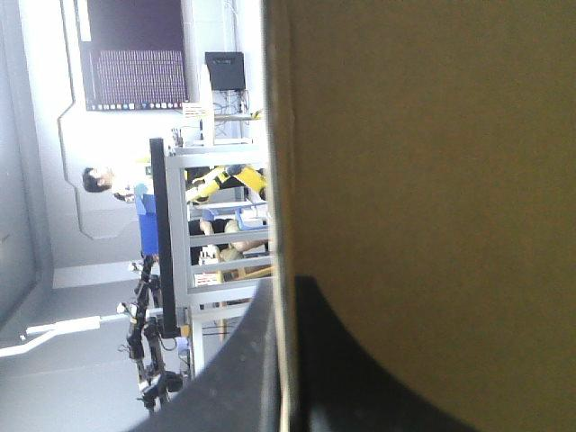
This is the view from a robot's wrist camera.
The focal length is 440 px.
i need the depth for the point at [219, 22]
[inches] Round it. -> 202 in
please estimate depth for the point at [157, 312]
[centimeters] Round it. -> 268 cm
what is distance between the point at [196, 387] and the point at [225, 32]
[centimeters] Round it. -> 548 cm
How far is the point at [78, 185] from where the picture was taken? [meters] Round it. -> 5.14 m
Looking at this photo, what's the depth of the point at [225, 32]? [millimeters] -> 5169 mm
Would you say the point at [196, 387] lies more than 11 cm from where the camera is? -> No
